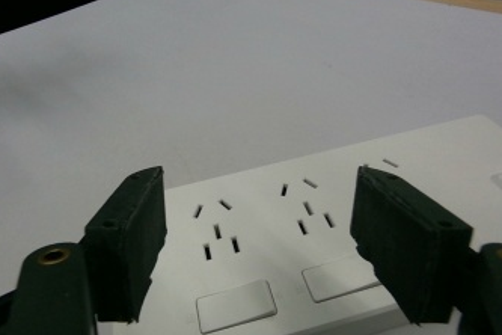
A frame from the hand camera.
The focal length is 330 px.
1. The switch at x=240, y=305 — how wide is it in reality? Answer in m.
about 0.013 meters
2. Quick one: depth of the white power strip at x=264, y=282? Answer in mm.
about 130 millimeters
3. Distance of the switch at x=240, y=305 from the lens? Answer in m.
about 0.125 meters
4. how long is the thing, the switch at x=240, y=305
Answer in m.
about 0.028 meters
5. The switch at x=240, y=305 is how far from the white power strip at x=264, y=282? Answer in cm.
about 1.3 centimeters
